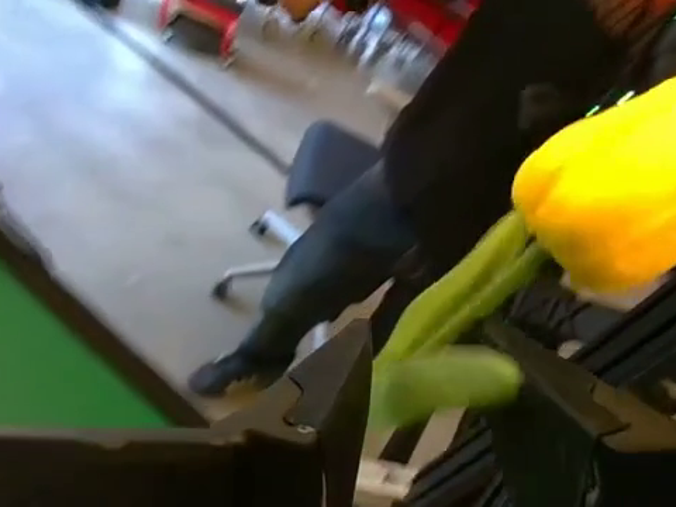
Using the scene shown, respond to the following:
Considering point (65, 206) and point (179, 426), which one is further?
point (65, 206)

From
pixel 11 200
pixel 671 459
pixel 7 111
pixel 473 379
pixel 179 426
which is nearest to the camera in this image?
pixel 671 459

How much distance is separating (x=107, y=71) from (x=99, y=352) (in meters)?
2.418

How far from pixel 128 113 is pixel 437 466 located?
234.8cm

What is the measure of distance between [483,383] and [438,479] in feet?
0.479

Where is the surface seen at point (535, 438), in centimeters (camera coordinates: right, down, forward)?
(3.2, 3.0, 7.0)

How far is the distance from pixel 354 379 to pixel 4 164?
6.483ft

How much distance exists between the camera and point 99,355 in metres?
0.353

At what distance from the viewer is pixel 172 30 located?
2960 mm

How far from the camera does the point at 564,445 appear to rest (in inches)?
2.40

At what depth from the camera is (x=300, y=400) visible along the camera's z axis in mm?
66

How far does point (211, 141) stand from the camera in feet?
7.647

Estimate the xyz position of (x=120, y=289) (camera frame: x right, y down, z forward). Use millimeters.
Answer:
(-688, 115, 1497)

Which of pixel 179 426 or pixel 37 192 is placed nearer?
pixel 179 426

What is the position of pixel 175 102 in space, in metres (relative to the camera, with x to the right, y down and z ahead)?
(-0.843, -0.789, 2.445)

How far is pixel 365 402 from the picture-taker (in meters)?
0.091

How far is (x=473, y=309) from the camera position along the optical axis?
0.102 m

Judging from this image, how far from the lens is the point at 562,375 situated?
70 millimetres

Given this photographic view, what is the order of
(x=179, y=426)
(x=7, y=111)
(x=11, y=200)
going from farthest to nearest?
(x=7, y=111) > (x=11, y=200) > (x=179, y=426)

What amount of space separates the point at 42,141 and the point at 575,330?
2009 millimetres

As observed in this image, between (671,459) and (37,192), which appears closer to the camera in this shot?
(671,459)

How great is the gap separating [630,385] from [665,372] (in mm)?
11

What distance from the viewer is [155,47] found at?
9.025 ft
